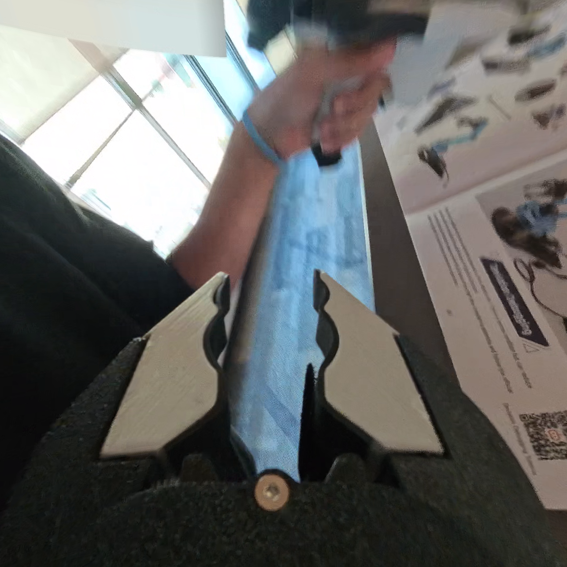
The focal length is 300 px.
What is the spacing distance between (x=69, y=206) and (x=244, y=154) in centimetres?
17.5

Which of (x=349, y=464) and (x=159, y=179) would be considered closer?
(x=349, y=464)

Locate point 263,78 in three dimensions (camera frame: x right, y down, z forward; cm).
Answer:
(-28.5, -272.8, 416.9)

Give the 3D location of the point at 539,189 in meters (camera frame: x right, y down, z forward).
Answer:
(0.173, -0.062, 0.210)

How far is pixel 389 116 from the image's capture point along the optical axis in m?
0.380

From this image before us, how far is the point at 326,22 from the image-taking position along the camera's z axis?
21.1cm

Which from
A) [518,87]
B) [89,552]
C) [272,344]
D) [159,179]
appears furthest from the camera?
[159,179]

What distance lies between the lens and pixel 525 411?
14.4cm

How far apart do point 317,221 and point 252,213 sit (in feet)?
6.557

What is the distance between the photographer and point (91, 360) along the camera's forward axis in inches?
9.25

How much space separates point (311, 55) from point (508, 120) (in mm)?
172

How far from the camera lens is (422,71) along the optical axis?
0.730ft

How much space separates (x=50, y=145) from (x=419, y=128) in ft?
6.231

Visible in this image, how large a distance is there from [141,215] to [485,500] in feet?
7.458

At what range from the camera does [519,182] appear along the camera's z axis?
22.2cm

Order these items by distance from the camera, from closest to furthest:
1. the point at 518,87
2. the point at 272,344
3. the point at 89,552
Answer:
the point at 89,552
the point at 518,87
the point at 272,344

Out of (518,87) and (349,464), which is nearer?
(349,464)

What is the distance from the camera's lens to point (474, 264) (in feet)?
0.671

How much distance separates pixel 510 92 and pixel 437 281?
0.204m

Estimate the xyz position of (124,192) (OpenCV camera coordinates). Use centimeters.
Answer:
(-103.9, -58.8, 193.9)

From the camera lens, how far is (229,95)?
3.634 m

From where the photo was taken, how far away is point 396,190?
29.1cm

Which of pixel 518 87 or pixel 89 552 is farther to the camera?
pixel 518 87
